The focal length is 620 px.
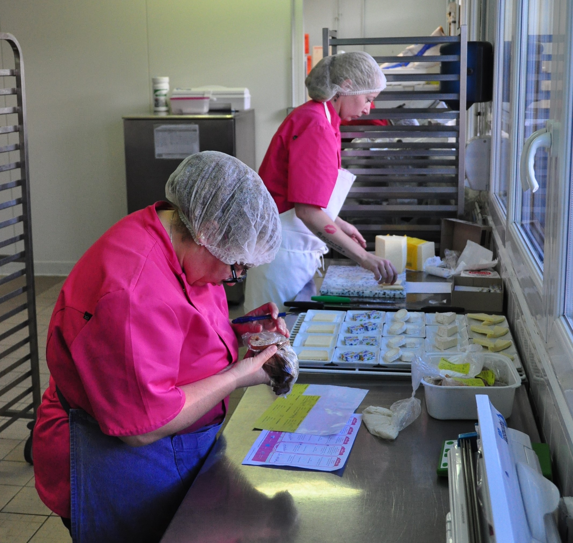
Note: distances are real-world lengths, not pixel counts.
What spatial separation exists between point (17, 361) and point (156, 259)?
1999mm

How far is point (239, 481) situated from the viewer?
1337 millimetres

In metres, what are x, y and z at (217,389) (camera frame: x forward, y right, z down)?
(1.41, -0.16, 0.27)

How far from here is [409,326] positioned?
209cm

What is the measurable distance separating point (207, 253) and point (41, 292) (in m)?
4.56

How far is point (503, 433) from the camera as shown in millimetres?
976

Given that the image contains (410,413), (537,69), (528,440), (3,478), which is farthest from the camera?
(3,478)

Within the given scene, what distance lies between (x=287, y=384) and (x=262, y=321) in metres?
0.26

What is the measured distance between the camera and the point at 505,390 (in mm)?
1478

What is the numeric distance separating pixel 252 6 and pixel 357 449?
465 centimetres

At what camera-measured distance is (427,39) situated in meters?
3.18

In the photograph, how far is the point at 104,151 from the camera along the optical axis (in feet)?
18.5

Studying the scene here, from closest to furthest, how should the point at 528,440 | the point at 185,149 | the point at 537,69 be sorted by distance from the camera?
1. the point at 528,440
2. the point at 537,69
3. the point at 185,149

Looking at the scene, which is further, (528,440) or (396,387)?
(396,387)

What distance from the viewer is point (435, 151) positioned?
3.32 metres

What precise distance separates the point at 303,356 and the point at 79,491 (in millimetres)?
761

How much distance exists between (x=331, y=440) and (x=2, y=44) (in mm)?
5351

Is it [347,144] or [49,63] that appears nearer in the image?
[347,144]

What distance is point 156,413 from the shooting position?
1.23 m

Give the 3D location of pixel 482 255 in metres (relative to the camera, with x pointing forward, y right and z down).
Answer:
(2.71, 0.86, -0.07)

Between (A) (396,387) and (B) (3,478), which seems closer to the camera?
(A) (396,387)

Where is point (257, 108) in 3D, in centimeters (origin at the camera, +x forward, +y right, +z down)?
(548, -26, -144)

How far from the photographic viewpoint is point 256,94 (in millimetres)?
5445
